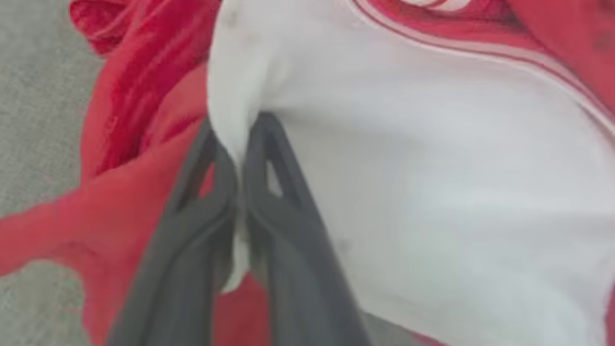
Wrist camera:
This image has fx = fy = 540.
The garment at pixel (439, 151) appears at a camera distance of 135 millimeters.
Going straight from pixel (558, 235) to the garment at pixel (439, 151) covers 36 millimeters.
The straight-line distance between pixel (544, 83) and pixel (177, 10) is 107 millimeters.
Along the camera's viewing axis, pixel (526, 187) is 139 millimeters out.
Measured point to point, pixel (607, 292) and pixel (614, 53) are 63 millimeters apart.
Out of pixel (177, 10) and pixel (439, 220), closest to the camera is pixel (439, 220).
